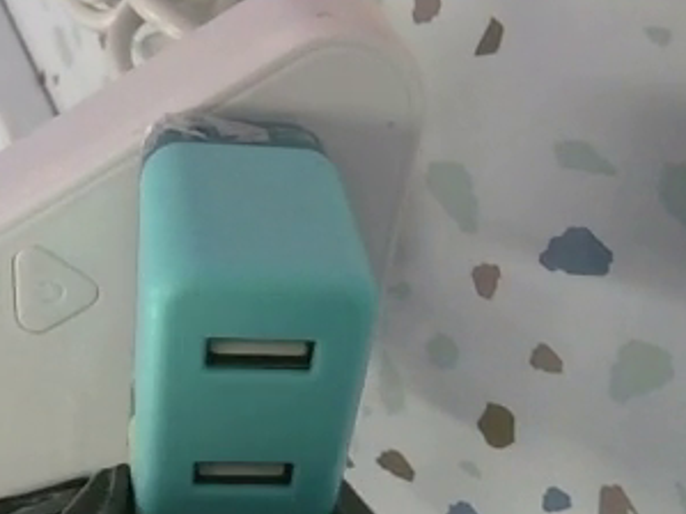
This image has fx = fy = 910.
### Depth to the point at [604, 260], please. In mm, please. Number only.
199

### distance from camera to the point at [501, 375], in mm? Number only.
236

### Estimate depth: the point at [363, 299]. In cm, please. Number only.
9.8

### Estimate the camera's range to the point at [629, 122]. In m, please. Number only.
0.184

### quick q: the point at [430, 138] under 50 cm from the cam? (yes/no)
yes

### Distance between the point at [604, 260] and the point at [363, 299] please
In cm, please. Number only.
11.3

